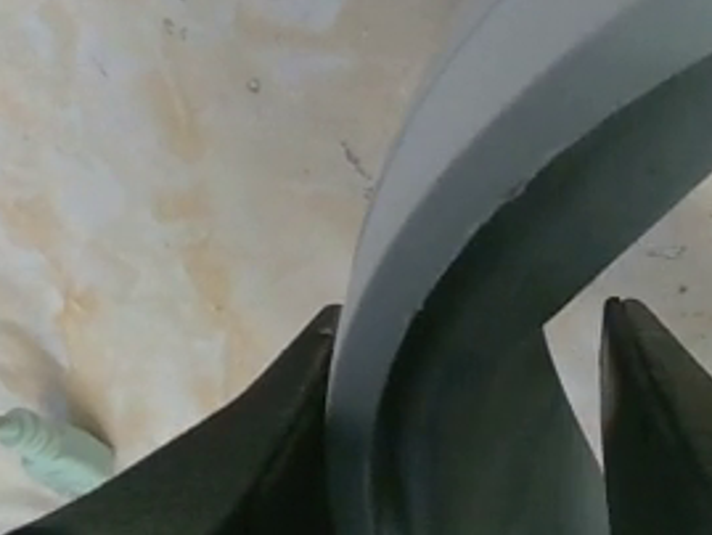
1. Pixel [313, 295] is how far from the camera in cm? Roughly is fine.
21
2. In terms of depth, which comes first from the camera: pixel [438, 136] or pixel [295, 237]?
pixel [438, 136]
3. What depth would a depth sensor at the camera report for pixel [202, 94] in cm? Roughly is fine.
19
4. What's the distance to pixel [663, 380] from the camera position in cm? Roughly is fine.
11
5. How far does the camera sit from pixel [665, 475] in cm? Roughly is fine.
9
